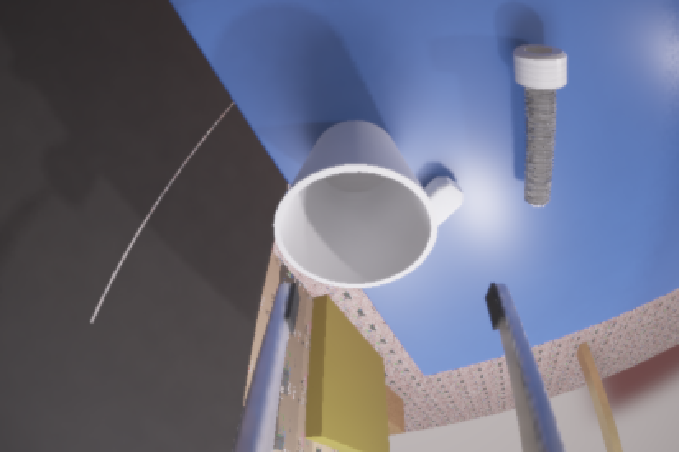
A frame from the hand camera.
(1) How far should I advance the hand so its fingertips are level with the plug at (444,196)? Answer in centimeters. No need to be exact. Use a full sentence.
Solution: The fingertips would come level with the plug at (444,196) after a forward move of 10 centimeters.
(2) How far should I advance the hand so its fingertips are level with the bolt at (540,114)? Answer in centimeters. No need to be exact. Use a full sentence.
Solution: The fingertips would come level with the bolt at (540,114) after a forward move of 9 centimeters.
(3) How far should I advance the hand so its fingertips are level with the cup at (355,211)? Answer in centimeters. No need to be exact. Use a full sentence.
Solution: The fingertips would come level with the cup at (355,211) after a forward move of 9 centimeters.
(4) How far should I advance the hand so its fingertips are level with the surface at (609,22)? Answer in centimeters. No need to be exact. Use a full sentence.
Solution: The fingertips would come level with the surface at (609,22) after a forward move of 12 centimeters.
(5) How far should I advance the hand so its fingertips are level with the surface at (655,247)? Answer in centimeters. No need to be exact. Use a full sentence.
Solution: The fingertips would come level with the surface at (655,247) after a forward move of 13 centimeters.
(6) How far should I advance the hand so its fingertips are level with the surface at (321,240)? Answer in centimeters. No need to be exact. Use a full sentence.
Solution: The fingertips would come level with the surface at (321,240) after a forward move of 6 centimeters.
